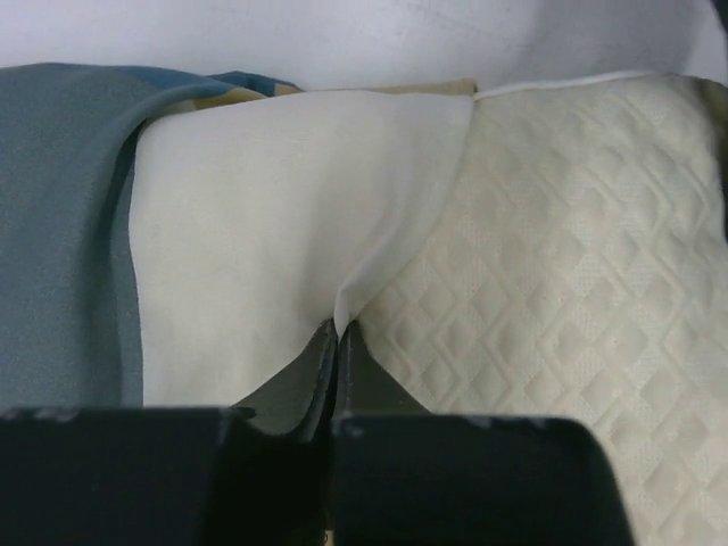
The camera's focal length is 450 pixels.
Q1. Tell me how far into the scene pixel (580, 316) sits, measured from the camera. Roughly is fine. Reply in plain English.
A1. The depth of pixel (580, 316) is 153mm.

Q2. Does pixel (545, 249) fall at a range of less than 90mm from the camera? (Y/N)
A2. N

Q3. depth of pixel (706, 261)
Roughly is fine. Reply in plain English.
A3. Measured from the camera, pixel (706, 261) is 154mm away.

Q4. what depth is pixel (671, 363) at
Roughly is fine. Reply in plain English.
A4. The distance between the camera and pixel (671, 363) comes out to 148mm.

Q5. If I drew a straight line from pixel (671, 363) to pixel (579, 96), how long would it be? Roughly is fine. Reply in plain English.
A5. Pixel (671, 363) and pixel (579, 96) are 102mm apart.

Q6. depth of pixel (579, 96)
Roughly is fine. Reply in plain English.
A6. The distance between the camera and pixel (579, 96) comes out to 169mm.

